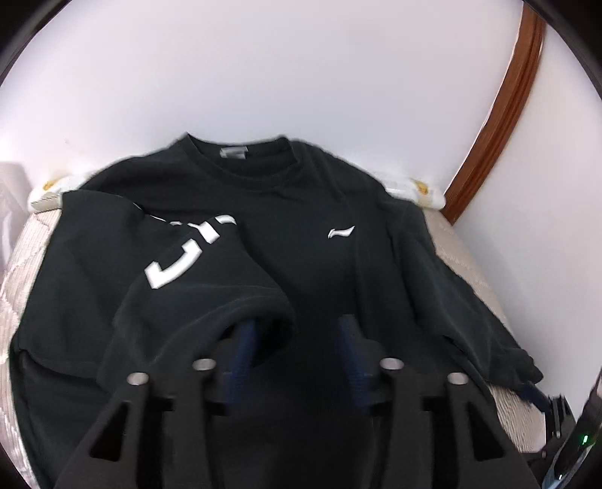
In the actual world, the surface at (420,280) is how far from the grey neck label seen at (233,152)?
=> It's about 12.3 inches.
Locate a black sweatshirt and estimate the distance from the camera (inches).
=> (320,271), 10.0 inches
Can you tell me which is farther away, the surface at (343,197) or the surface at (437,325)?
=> The farther one is the surface at (343,197).
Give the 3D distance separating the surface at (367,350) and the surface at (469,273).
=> They're about 17.3 inches apart.
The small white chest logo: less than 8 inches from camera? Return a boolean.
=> False
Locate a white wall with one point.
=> (301,75)
